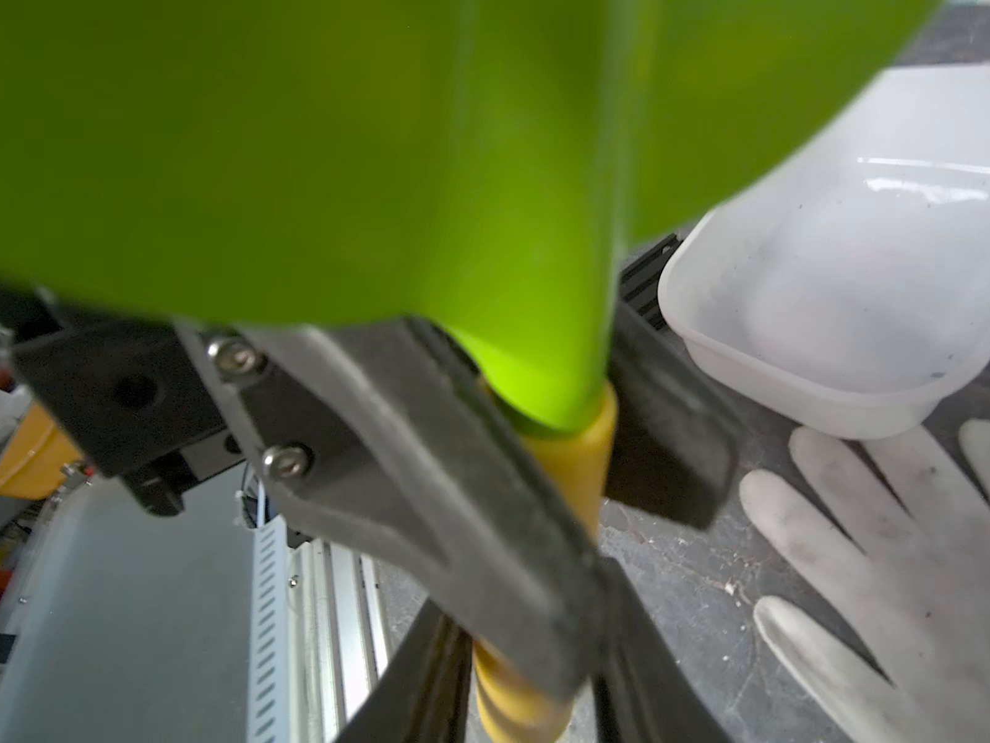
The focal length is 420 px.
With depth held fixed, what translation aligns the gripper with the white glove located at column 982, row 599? 20.3 cm right, then 8.6 cm down.
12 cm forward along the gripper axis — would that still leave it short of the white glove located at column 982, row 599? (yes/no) No.
